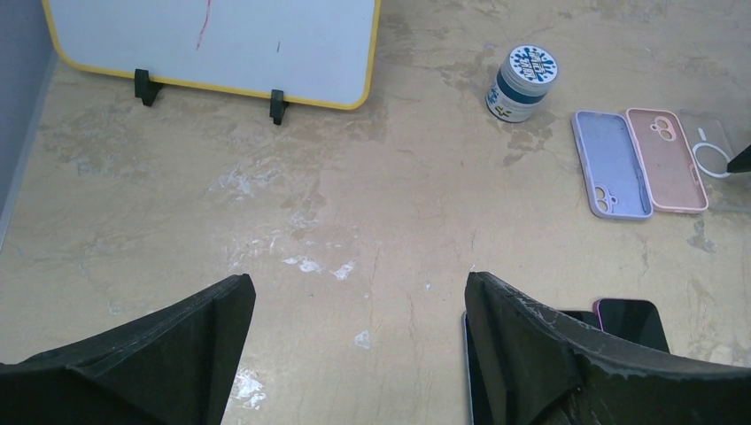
- Horizontally speaking, is the black phone at (630, 316) right of the tool tip? True or false?
= True.
- How far is it, along the gripper's heading, from the fingertips to the black phone at (630, 316)? (in centimeters) Number only.
= 10.7
